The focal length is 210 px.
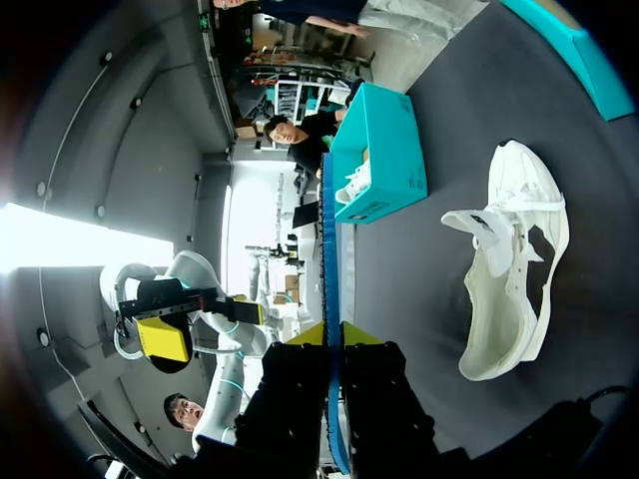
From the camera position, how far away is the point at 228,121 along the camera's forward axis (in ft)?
12.045

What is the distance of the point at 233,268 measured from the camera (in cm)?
442.9

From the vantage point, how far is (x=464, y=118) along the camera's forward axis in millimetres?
278

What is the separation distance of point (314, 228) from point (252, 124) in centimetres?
344.3

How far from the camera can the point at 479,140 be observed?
0.256 meters

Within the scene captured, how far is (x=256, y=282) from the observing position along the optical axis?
156.5cm

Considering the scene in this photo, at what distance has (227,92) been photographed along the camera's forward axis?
2968 mm

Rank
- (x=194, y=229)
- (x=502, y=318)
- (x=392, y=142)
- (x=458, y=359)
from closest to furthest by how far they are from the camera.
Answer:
(x=502, y=318)
(x=458, y=359)
(x=392, y=142)
(x=194, y=229)

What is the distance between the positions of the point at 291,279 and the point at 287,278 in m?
0.089

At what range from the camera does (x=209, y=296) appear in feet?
0.690

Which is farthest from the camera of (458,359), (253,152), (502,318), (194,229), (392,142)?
(253,152)

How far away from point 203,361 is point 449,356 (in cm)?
572.8

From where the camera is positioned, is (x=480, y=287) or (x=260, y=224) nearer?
(x=480, y=287)

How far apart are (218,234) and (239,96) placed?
10.134ft

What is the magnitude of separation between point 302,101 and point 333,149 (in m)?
3.277

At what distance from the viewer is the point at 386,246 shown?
0.610m

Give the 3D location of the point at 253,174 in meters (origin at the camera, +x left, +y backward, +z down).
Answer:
(1.976, -4.579, -1.723)

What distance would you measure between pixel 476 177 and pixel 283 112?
152.77 inches

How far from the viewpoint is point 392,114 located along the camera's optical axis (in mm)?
411

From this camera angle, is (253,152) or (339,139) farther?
(253,152)

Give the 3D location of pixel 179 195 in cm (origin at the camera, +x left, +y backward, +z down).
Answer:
(324.4, -339.4, -105.3)

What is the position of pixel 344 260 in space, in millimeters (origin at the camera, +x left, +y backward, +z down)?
(-49, -1058, 77)

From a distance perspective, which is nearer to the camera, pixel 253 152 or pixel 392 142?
pixel 392 142
